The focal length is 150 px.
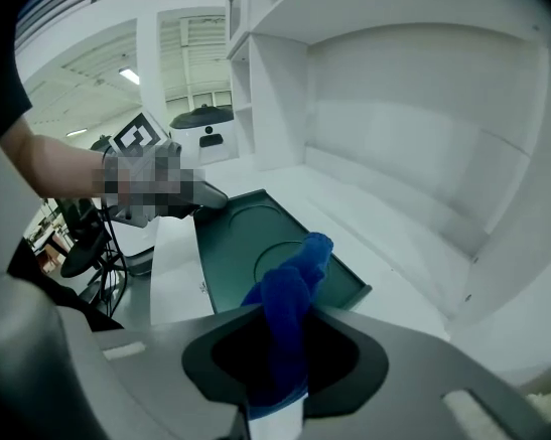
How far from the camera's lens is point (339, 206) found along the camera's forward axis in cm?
35.6

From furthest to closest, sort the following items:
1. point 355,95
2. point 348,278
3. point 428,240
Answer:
point 355,95 → point 428,240 → point 348,278

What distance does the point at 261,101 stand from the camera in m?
0.461

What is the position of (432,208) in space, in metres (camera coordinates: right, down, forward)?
(0.370, -0.033, 0.254)

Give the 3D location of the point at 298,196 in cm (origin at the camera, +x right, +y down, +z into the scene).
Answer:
(6.5, -6.6, 42.5)

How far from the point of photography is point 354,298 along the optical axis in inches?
4.59

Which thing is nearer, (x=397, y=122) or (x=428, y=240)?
(x=428, y=240)

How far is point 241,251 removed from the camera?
0.186 m

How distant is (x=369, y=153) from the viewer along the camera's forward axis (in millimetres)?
403

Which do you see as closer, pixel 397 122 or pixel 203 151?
pixel 397 122

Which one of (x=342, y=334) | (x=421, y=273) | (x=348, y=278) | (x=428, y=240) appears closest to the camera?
(x=342, y=334)

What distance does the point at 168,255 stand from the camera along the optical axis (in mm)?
272

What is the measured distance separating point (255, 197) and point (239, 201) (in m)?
0.030

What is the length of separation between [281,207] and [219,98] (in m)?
5.389

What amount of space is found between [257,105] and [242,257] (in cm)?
52.6

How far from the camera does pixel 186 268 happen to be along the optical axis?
0.804 feet

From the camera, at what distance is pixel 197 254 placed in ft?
0.888

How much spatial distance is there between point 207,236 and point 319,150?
0.534 m

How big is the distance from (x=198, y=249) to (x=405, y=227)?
1.351 feet

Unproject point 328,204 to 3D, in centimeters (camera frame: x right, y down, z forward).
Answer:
(13.2, -3.9, 36.5)

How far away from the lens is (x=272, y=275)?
9.1 cm

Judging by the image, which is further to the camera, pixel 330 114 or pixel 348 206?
pixel 330 114

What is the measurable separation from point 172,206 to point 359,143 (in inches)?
20.68
